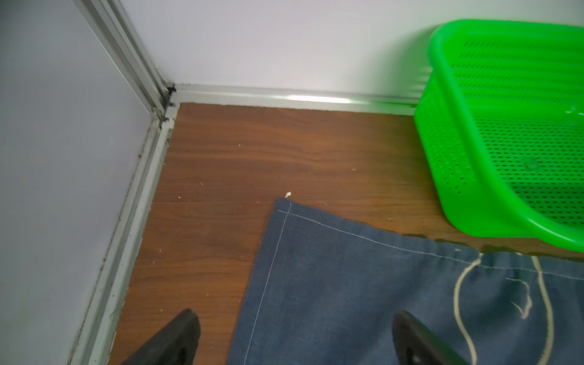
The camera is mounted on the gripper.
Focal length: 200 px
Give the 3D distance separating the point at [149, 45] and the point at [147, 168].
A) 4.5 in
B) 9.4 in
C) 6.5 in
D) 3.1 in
C
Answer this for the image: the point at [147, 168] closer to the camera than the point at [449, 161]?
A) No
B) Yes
A
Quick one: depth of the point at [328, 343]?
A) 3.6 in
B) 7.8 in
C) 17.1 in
B
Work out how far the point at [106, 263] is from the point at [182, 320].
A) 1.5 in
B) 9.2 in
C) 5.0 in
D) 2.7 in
B
